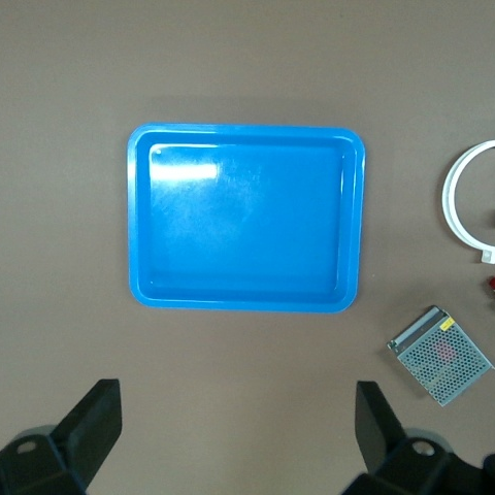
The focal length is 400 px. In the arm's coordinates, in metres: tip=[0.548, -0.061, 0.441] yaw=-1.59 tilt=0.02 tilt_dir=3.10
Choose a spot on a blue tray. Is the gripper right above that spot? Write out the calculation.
Blue tray: at (244, 211)
Going straight down, the gripper lands at: (256, 261)
Offset right in the image: about -0.016 m
Offset up in the image: about 0.076 m
Image right, in the arm's axes = (cos(yaw), sin(yaw)) = (cos(-1.59), sin(-1.59)) = (-0.019, -1.000)
Image up, in the arm's axes = (-sin(yaw), cos(yaw)) = (1.000, -0.019)
Move = offset right * image right + offset up * image up = -0.016 * (-0.019, -1.000) + 0.076 * (1.000, -0.019) = (0.076, 0.015) m
Goal = tip + move = (0.548, -0.061) + (0.076, 0.015) = (0.624, -0.046) m
Distance to move = sqrt(0.076^2 + 0.015^2) = 0.077 m
Lined up (within 0.02 m)? 0.077 >= 0.02, so no
